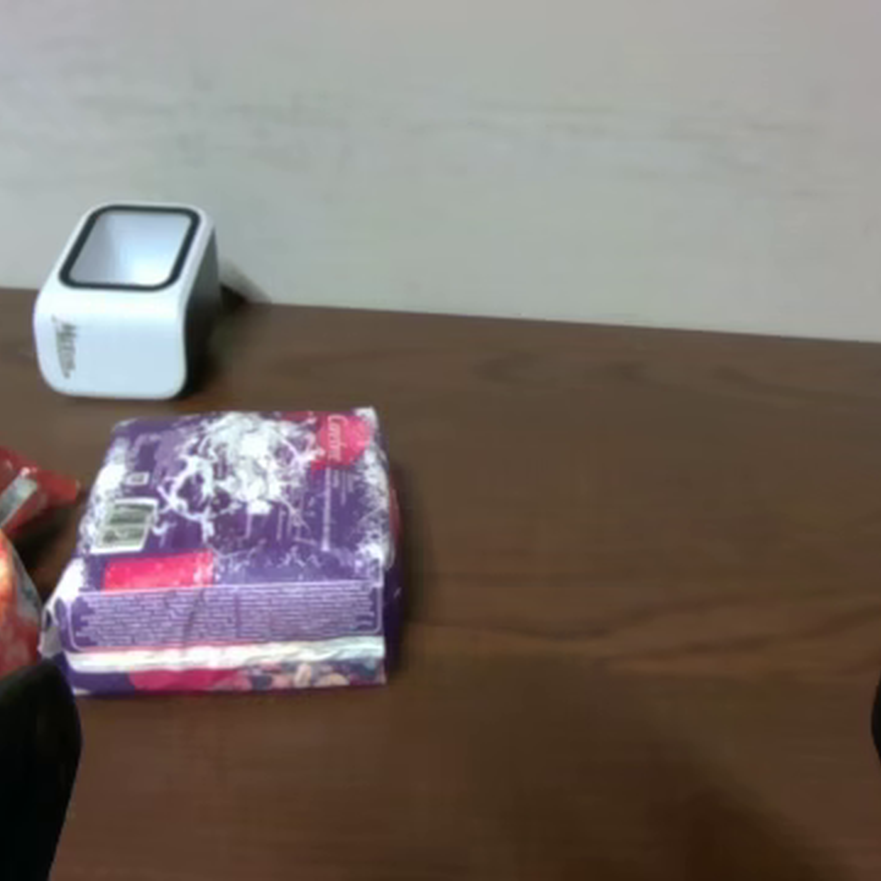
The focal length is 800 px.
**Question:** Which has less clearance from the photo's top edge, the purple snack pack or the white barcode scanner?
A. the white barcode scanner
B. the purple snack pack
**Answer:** A.

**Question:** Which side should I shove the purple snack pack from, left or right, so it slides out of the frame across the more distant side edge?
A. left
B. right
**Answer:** A.

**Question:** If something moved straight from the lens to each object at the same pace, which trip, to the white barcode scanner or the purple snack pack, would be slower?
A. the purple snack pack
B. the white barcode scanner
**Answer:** B.

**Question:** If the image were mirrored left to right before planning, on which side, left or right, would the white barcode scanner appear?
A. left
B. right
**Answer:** B.

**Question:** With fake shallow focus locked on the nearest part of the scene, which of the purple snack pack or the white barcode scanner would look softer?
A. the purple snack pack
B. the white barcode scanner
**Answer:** B.

